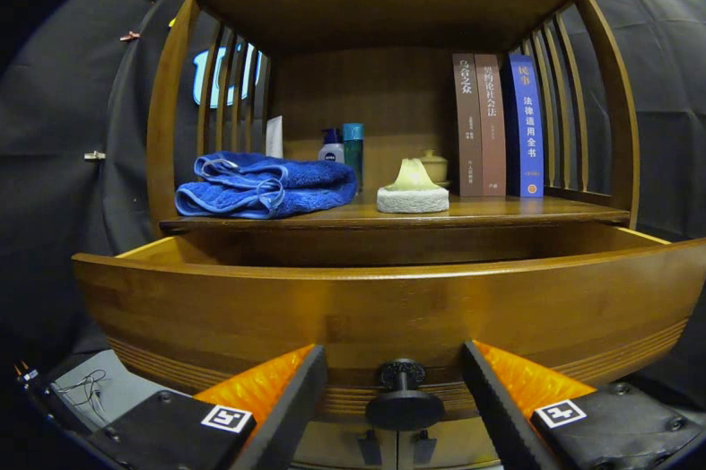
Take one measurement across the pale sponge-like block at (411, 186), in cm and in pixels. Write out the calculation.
Actual span ~ 5.8 cm
Edges: (383, 186), (441, 186)
Span in the image = 441 - 383 = 58 px
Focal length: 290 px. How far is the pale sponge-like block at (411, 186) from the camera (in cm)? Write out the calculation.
Distance from the camera = focal length * actual span / span in the image = 290 * 5.8 / 58 = 29.0 cm
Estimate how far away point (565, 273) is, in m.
0.135
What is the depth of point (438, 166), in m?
0.491
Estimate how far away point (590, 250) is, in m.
0.286
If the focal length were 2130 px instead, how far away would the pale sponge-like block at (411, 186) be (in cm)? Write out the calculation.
Distance from the camera = focal length * actual span / span in the image = 2130 * 5.8 / 58 = 213.0 cm
